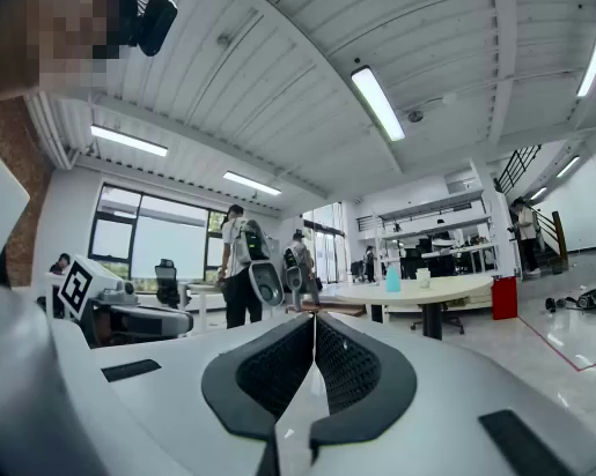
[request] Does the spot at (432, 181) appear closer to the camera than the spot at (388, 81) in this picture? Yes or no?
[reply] No
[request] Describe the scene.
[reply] A wide-angle view from a gripper shows a bright room with a white corrugated ceiling, long strip lights and large windows. Several people are standing around, some wearing bulky gear on their backs. A pale round table with a few items on it stands to the right, with shelves behind it and a staircase at the far right.
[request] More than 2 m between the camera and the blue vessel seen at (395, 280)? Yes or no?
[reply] No
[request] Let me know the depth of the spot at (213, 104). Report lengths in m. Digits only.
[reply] 1.75
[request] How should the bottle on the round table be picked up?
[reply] Grip it gently around its body, keeping it upright
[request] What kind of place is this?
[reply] An indoor workshop or office space
